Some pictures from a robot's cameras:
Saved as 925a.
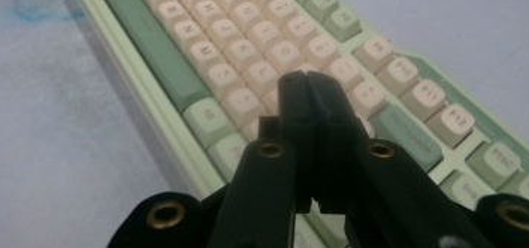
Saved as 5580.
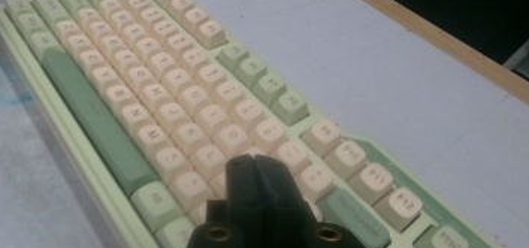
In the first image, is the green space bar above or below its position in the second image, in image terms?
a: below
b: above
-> b
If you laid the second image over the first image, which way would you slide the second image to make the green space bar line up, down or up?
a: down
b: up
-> b
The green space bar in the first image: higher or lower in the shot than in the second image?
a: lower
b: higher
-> b
